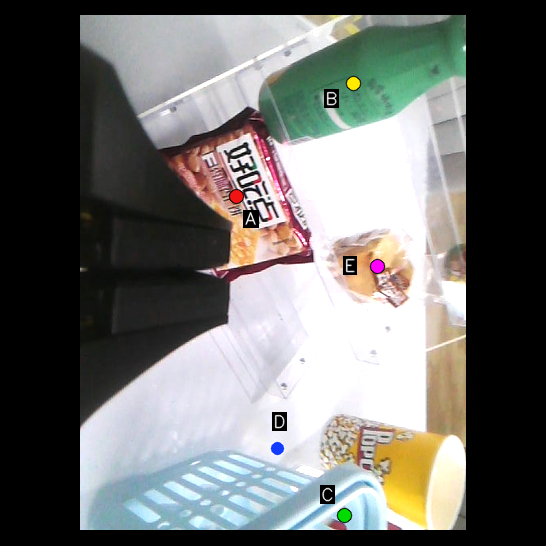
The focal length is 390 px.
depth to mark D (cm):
52.0
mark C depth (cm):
37.0
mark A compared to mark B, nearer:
mark B
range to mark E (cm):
39.2
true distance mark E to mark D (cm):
28.8
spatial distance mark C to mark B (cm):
37.2
